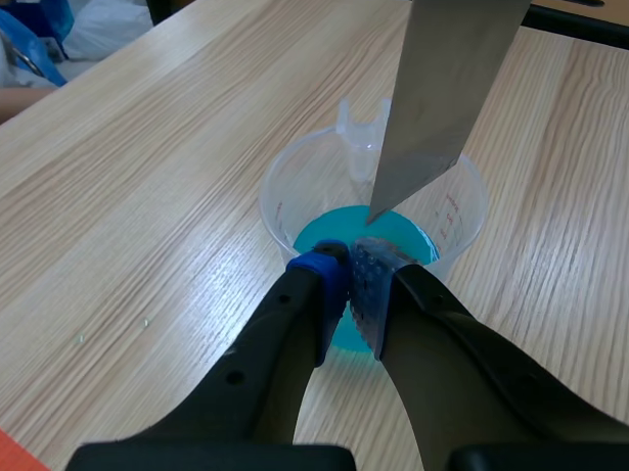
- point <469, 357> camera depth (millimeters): 72
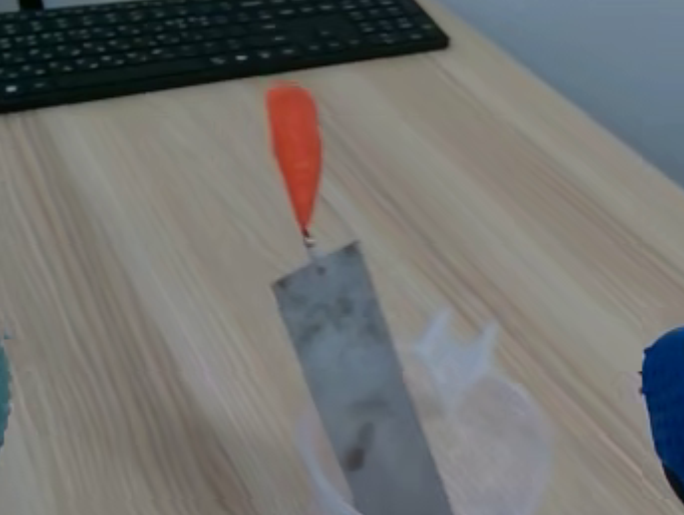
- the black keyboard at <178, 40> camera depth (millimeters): 643
